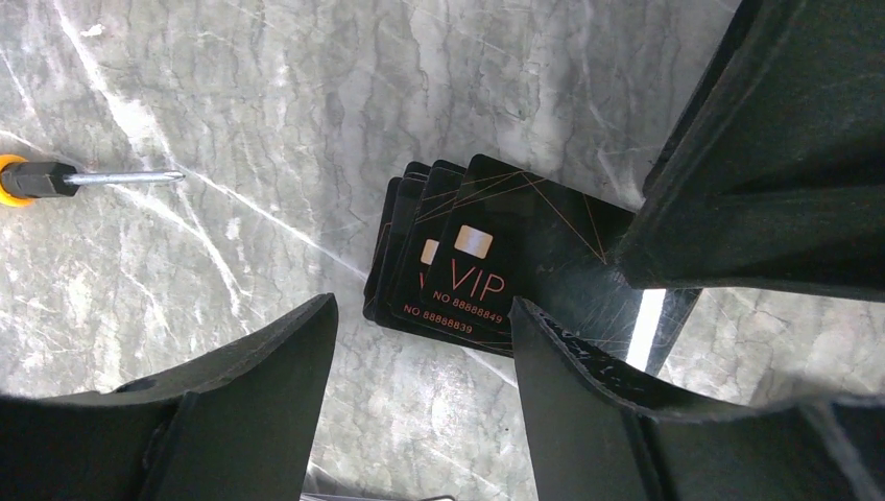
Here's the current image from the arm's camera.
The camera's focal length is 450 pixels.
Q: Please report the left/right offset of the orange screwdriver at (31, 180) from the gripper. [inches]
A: left by 5.4 in
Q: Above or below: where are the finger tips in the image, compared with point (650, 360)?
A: above
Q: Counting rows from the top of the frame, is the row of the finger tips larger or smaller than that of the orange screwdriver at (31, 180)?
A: larger
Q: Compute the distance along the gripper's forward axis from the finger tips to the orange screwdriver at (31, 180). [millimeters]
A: around 37 mm
